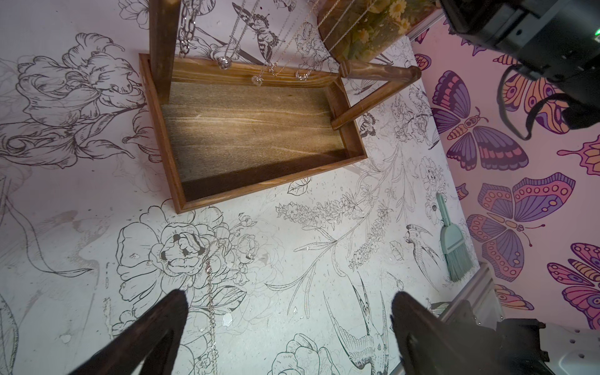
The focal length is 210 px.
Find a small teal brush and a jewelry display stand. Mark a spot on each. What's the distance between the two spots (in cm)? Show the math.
Small teal brush: at (455, 250), depth ≈ 52.6 cm
Jewelry display stand: at (244, 138), depth ≈ 28.4 cm
Offset in the image plane ≈ 52.1 cm
Depth offset = 52.6 − 28.4 = 24.2 cm
Total distance = √(offset in the image plane² + depth offset²) = √(52.1² + 24.2²) = 57.4 cm
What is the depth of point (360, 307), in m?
0.33
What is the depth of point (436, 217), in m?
0.53
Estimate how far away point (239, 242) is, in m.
0.25
